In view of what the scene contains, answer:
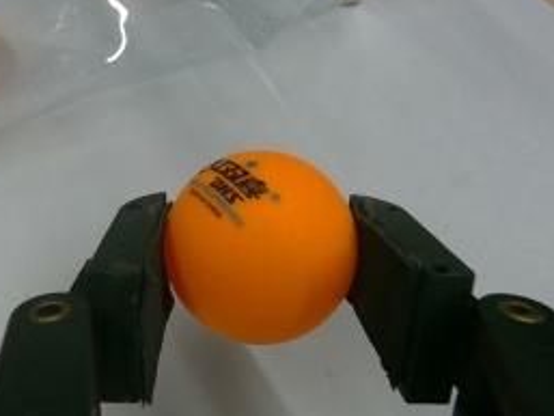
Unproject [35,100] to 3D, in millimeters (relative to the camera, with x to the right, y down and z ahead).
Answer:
(-88, -39, 161)

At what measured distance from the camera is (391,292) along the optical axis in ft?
0.254

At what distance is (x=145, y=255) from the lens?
2.77 inches

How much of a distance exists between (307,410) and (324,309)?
2.81 inches

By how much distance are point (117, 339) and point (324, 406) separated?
0.089m

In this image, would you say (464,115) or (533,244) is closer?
(533,244)

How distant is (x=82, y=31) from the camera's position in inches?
7.15

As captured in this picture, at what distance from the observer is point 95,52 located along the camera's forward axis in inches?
7.02

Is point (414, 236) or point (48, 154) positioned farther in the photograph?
point (48, 154)

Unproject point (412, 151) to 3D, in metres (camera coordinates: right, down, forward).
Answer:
(0.054, -0.023, 0.195)

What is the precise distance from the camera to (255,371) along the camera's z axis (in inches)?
5.42

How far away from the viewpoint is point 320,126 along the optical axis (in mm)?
190

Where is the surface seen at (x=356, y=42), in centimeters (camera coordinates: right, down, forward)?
(3.6, -7.6, 22.0)

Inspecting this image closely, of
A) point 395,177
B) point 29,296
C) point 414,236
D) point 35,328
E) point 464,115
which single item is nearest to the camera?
point 35,328

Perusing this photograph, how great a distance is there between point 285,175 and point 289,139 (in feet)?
0.356

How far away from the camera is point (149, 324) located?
0.071m

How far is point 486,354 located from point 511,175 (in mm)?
156

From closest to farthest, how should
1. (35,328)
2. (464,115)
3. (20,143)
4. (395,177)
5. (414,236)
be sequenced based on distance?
(35,328)
(414,236)
(20,143)
(395,177)
(464,115)

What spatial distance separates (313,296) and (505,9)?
250 millimetres

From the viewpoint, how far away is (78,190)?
149 mm

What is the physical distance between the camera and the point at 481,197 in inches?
7.59

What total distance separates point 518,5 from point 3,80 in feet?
0.854

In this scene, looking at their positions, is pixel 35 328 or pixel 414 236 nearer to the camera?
pixel 35 328
